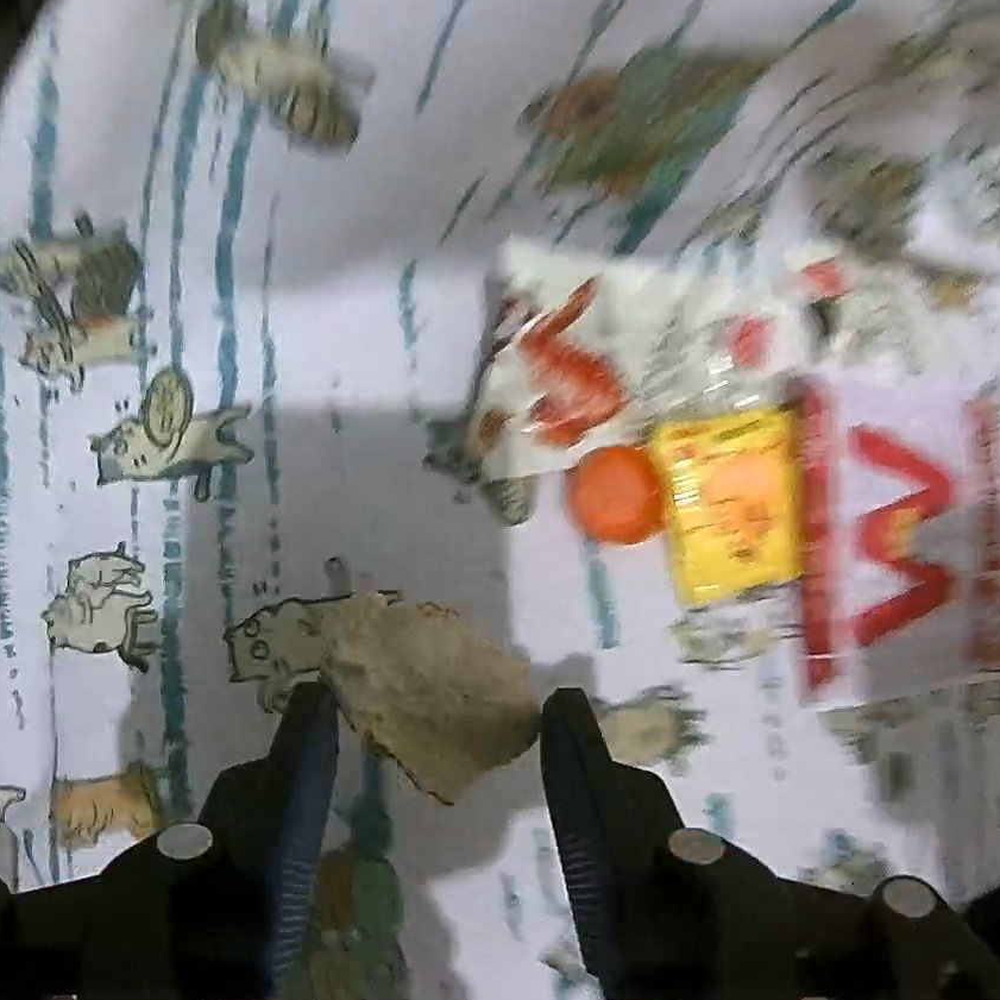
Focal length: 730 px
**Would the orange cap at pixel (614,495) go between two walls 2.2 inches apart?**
Yes

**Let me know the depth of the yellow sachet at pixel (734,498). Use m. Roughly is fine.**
0.22 meters

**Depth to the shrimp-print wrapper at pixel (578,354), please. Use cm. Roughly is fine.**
22 centimeters

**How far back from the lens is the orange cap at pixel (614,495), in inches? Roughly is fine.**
9 inches

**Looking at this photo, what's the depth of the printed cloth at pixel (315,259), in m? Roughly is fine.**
0.21 meters

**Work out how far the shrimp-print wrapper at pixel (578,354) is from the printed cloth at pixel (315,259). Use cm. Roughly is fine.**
9 centimeters

